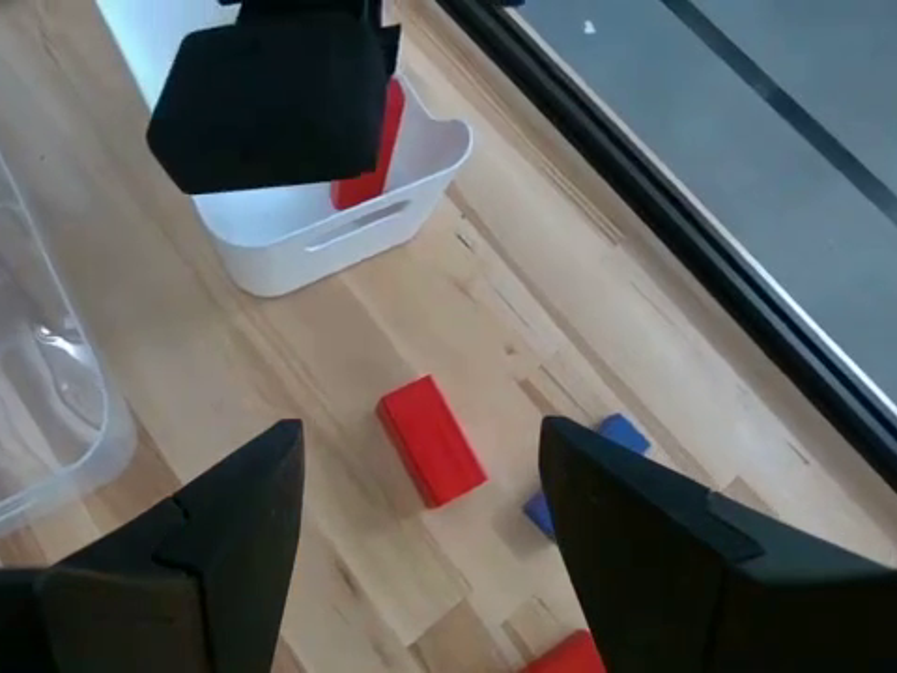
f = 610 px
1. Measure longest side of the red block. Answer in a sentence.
Physically, the red block is about 6.0 centimetres in length.
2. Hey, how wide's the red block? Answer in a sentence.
To fit around the red block, the fingers should spread 3.4 centimetres.
